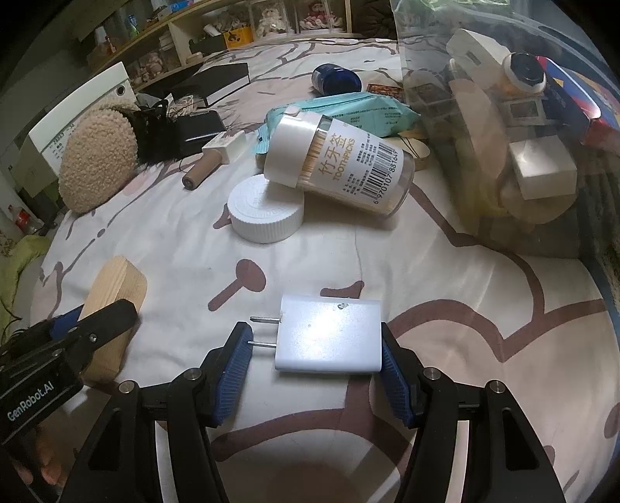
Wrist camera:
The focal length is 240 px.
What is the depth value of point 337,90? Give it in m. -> 0.235
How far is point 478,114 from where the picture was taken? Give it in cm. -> 10.3
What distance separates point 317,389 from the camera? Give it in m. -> 0.101
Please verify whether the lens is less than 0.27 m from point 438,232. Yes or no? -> Yes
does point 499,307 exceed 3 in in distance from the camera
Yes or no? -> Yes
